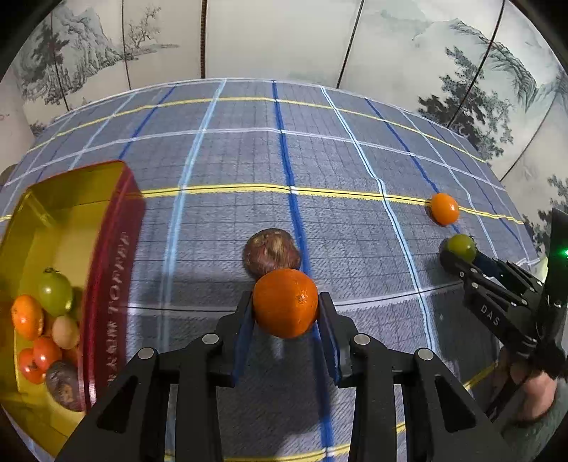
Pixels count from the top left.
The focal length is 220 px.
What's the depth of pixel x=307, y=155 in this frame? A rough figure will do. Answer: 23 centimetres.
Tell me if the green tomato at x=460, y=247 is farther away than the dark brown wrinkled fruit at x=272, y=251. Answer: Yes.
I need to know which is nearer the camera, pixel x=231, y=264 or the orange mandarin at x=285, y=302. Answer: The orange mandarin at x=285, y=302.
Check whether the distance from the camera to pixel x=109, y=217 exceeds 20 centimetres. Answer: No.
Distance to pixel x=321, y=347 exceeds distance to pixel x=350, y=336 by how much? A rough figure will do. Answer: 5 centimetres.
